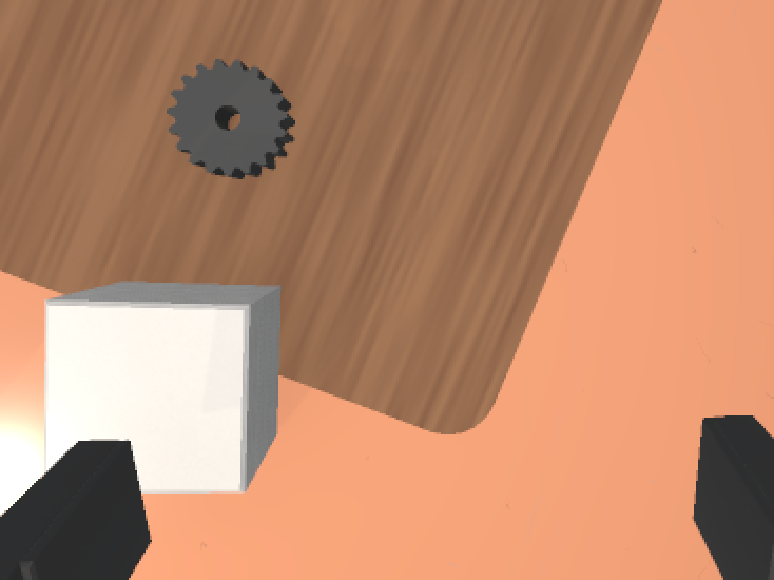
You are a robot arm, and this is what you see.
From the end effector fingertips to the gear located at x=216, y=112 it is 10.3 centimeters.
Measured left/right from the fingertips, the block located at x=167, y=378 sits 5.5 centimeters left.
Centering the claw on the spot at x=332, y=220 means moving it 2.7 centimeters left and 3.1 centimeters up.
